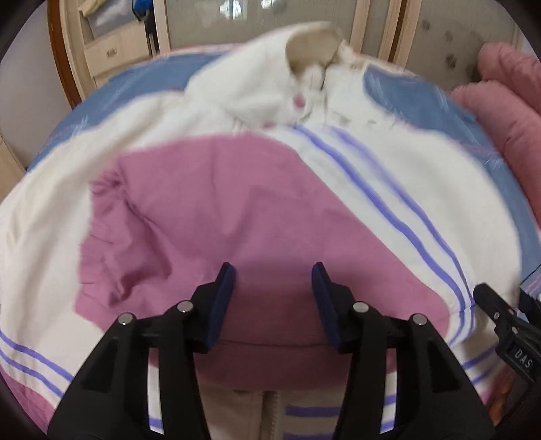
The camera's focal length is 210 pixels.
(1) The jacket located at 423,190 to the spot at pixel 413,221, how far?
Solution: 4.3 cm.
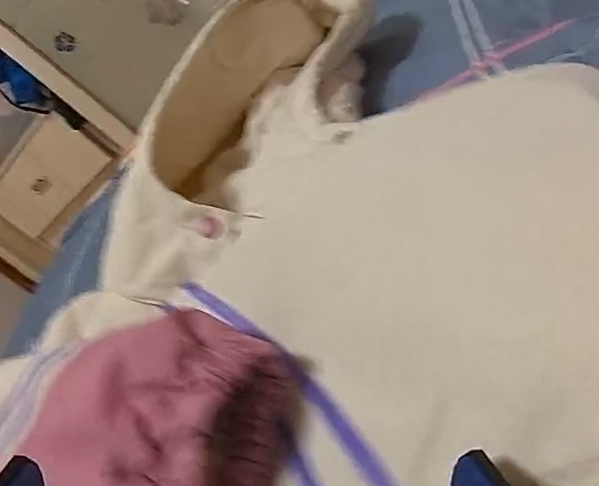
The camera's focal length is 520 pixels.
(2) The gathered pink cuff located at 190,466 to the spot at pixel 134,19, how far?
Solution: 94.8 cm.
